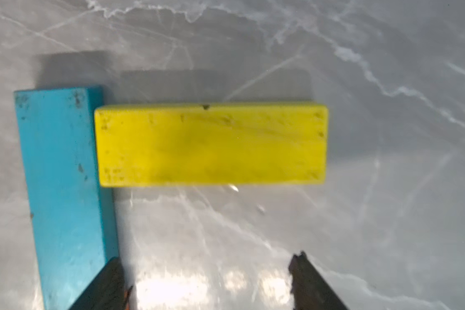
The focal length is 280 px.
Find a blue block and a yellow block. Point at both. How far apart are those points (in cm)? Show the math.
Blue block: pixel (72, 207), depth ≈ 11.3 cm
Yellow block: pixel (163, 144), depth ≈ 10.9 cm
Difference in the image plane ≈ 4.5 cm
Depth difference = 11.3 - 10.9 = 0.4 cm
Total distance = √(difference in the image plane² + depth difference²) = √(4.5² + 0.4²) = 4.5 cm
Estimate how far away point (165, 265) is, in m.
0.133
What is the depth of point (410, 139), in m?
0.124
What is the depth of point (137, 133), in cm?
10.9
